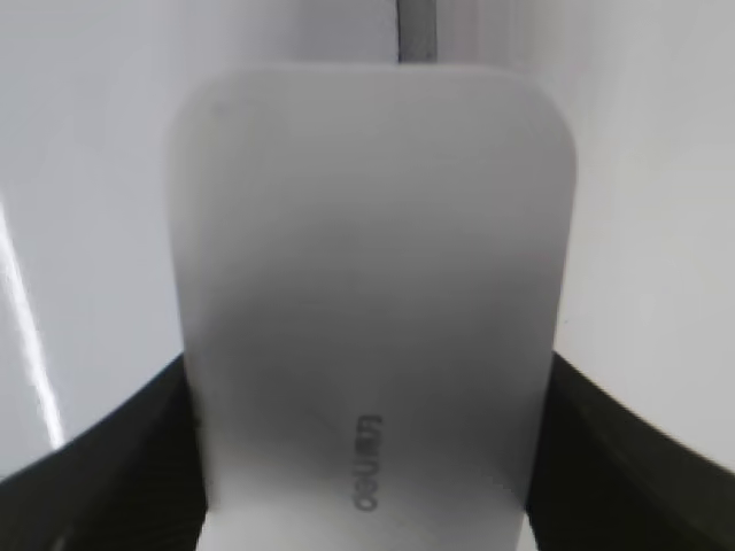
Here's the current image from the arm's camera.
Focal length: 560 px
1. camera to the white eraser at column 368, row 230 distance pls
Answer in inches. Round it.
4 in
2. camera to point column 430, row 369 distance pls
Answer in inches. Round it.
4 in
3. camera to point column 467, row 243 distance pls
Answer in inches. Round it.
4 in
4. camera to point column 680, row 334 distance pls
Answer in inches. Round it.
10 in
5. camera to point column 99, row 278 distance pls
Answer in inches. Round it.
9 in
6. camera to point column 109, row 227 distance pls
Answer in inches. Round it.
9 in
